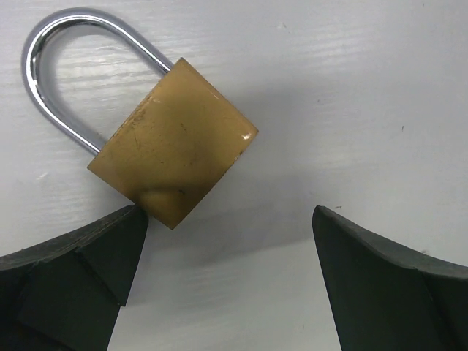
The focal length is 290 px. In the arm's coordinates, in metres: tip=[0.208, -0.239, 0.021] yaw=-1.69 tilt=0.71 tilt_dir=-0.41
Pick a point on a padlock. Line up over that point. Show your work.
Padlock: pixel (184, 135)
Where the gripper would land: (224, 202)
Error right in the image: about -0.021 m
Error up in the image: about 0.039 m
Image right, in the arm's axes = (cos(yaw), sin(yaw)) = (cos(-1.69), sin(-1.69)) = (-0.119, -0.993)
Image up, in the arm's axes = (-sin(yaw), cos(yaw)) = (0.993, -0.119)
Move = error right * image right + error up * image up = -0.021 * (-0.119, -0.993) + 0.039 * (0.993, -0.119) = (0.041, 0.016) m
New position = tip + move = (0.208, -0.239) + (0.041, 0.016) = (0.249, -0.223) m
Length of the move = sqrt(0.041^2 + 0.016^2) = 0.044 m
Already lined up (within 0.02 m)? 0.044 >= 0.02, so no
